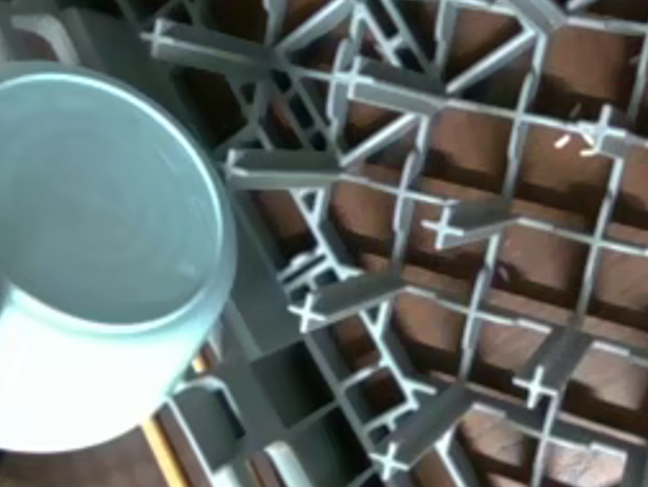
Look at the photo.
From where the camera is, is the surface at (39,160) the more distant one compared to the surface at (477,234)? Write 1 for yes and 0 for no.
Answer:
0
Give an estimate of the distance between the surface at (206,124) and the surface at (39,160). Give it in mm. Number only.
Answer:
151
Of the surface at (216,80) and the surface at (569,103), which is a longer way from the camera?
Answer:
surface at (216,80)
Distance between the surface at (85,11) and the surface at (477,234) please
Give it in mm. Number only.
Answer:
187
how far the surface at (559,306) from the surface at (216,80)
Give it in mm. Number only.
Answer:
178
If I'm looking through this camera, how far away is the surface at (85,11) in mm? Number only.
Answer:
349
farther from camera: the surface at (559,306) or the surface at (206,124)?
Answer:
surface at (206,124)
